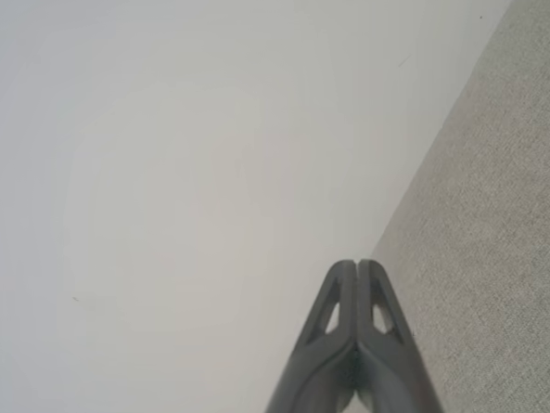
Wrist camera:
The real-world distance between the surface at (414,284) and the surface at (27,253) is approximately nineteen inches.
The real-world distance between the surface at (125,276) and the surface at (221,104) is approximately ten inches.
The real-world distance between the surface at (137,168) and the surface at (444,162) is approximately fourteen inches.
